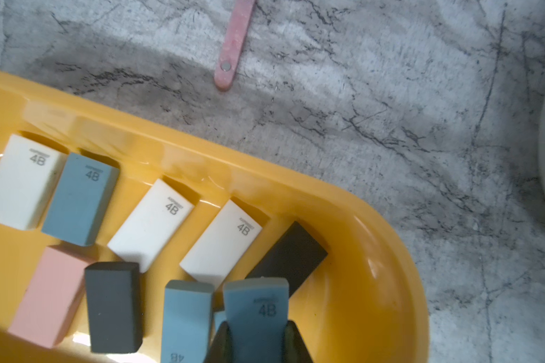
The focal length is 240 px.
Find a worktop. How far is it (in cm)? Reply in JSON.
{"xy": [404, 107], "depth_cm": 16.1}
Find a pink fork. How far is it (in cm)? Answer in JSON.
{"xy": [230, 52], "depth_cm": 14.9}
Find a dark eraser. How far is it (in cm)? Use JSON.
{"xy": [289, 253], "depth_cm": 13.0}
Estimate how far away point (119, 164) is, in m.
0.14
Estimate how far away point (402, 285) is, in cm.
8.5
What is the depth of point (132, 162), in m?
0.13
